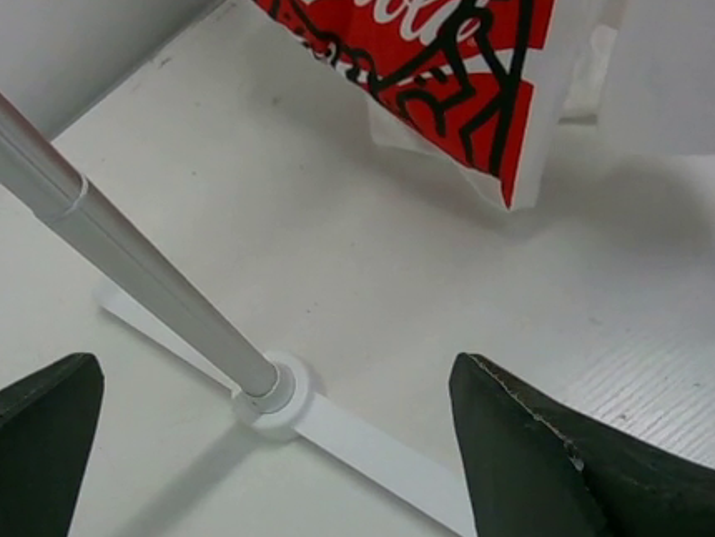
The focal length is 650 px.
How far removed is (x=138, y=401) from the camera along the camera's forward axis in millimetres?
468

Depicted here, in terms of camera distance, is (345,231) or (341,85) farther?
(341,85)

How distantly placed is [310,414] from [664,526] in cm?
35.8

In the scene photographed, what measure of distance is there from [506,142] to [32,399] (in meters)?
0.340

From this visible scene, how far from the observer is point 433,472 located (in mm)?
380

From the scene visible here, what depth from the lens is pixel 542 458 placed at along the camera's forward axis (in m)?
0.094

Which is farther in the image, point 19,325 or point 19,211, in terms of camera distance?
point 19,211

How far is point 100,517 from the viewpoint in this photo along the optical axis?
0.434 metres

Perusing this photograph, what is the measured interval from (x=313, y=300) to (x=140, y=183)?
0.213m

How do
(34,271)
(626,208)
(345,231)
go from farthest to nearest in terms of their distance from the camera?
1. (34,271)
2. (345,231)
3. (626,208)

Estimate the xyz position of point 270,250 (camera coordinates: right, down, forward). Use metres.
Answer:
(-0.068, -0.014, 0.499)

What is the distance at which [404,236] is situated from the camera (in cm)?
47.4

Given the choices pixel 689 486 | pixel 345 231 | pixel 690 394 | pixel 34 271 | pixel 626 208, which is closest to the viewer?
pixel 689 486

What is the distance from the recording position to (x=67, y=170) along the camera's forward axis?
0.712 ft

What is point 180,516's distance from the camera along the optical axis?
0.420 metres

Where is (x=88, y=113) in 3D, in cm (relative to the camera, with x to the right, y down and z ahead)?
(-26.7, -15.4, 62.9)

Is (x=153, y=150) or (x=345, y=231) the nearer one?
(x=345, y=231)

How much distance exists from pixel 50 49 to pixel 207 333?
464 mm

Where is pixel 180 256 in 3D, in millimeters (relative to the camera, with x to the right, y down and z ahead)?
(-144, -9, 519)

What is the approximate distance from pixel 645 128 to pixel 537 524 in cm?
29.5

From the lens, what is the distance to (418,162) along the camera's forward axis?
0.500 m

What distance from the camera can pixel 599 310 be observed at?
41.5 cm

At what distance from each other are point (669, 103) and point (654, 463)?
0.950 feet
